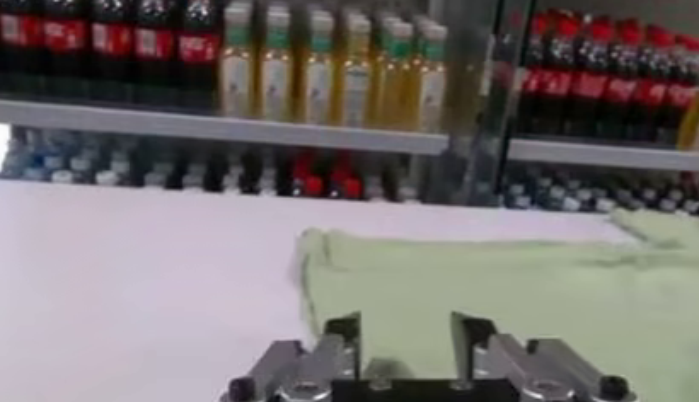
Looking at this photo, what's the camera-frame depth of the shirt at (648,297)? 42.6 centimetres
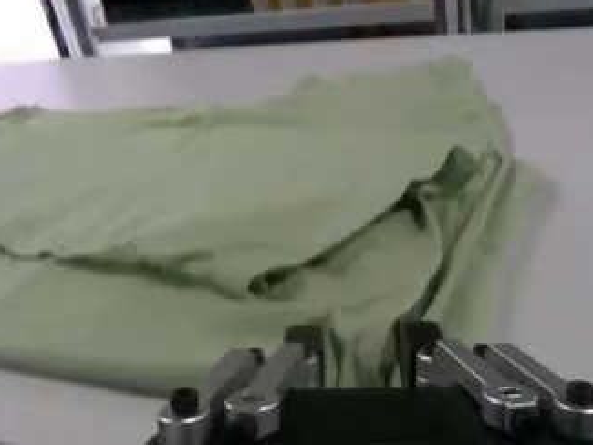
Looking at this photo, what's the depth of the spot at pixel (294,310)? 29.3 centimetres
